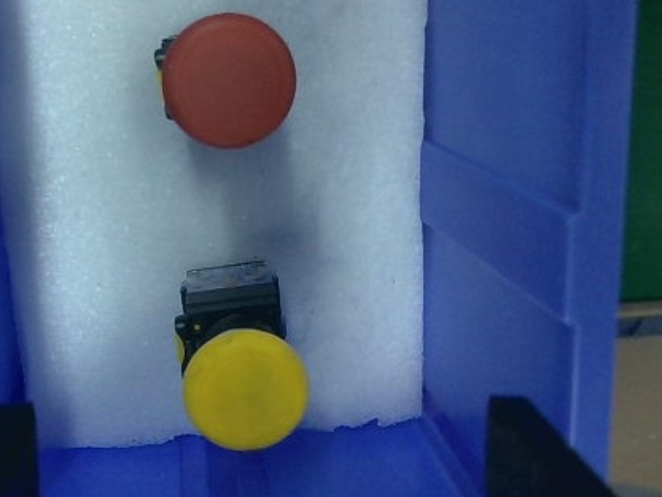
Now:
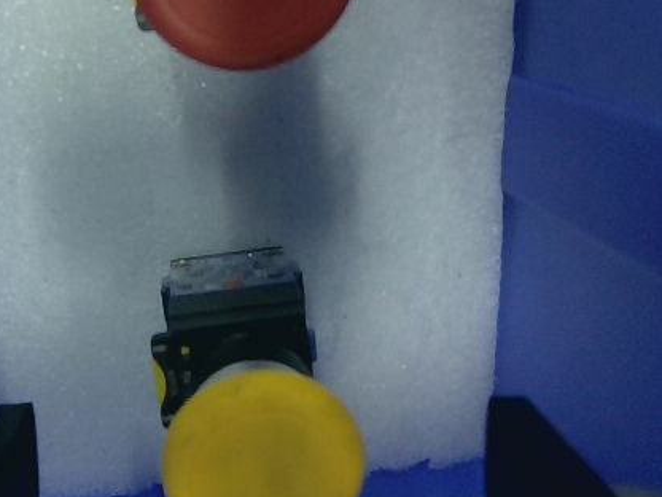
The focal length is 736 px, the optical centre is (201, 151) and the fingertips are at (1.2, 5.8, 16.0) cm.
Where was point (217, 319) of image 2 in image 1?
[218, 306]
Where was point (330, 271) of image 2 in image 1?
[300, 279]
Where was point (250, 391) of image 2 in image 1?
[237, 342]
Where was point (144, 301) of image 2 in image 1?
[168, 301]
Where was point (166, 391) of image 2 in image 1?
[184, 354]
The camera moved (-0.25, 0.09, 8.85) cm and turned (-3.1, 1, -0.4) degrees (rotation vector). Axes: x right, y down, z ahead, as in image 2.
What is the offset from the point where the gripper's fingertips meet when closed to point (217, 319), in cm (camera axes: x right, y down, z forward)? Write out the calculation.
Match in image 1: (218, 306)
Lens distortion: small
With the camera's turn undone = (218, 306) rotated by (3.1, -1, 0.4) degrees = (204, 265)
Disparity in y = 265 - 319 = -54 px
Pixels from centre = 265 - 151 = 114 px
Depth = (focal length * move down - pixels from centre * move ahead) / disparity = (736 * 0.09 - 114 * 8.85) / (-54) = (66.24 - 1008.9) / (-54) = -942.66 / (-54) = 17.5 cm
Right of the camera = (x - centre x) * depth / focal length = (217 - 201) * 17.5 / 736 = 0.4 cm
Down from the camera = (y - centre y) * depth / focal length = (319 - 151) * 17.5 / 736 = 4.0 cm
Offset = (right, down, depth) - fingertips = (0.4, 4.0, 17.5) - (1.2, 5.8, 16.0) = (-0.8, -1.8, 1.5) cm
If I closed now, would that point be between the fingertips? no
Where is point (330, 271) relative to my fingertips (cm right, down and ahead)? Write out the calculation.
Match in image 1: (300, 279)
Lens distortion: small
With the camera's turn undone = (300, 279) rotated by (3.1, -1, 0.4) degrees = (285, 239)
Disparity in x = 285 - 330 = -45 px
Pixels from centre = 285 - 201 = 84 px
Depth = (focal length * move right - pixels from centre * move ahead) / disparity = (736 * (-0.25) - 84 * 8.85) / (-45) = (-184 - 743.4) / (-45) = -927.4 / (-45) = 20.6 cm
Right of the camera = (x - centre x) * depth / focal length = (330 - 201) * 20.6 / 736 = 3.6 cm
Down from the camera = (y - centre y) * depth / focal length = (271 - 151) * 20.6 / 736 = 3.4 cm
Offset = (right, down, depth) - fingertips = (3.6, 3.4, 20.6) - (1.2, 5.8, 16.0) = (2.4, -2.4, 4.6) cm
If I closed now, would that point be between the fingertips? no
